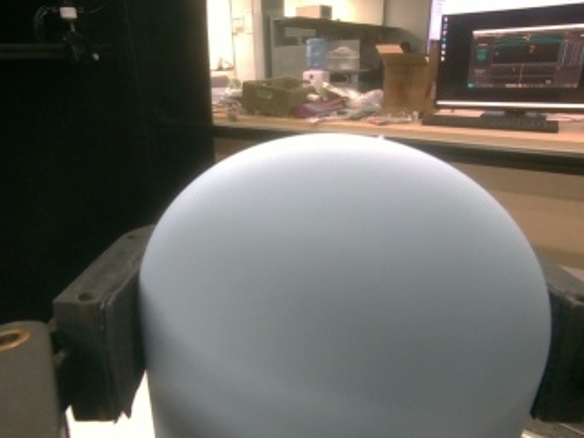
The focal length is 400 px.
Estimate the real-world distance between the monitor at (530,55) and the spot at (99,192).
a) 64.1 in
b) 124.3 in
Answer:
a)
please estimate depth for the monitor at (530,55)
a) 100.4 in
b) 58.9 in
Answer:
b)
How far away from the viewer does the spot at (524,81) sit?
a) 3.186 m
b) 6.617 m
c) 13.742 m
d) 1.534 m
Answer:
d)
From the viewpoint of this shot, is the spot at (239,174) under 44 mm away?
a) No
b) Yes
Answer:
a)
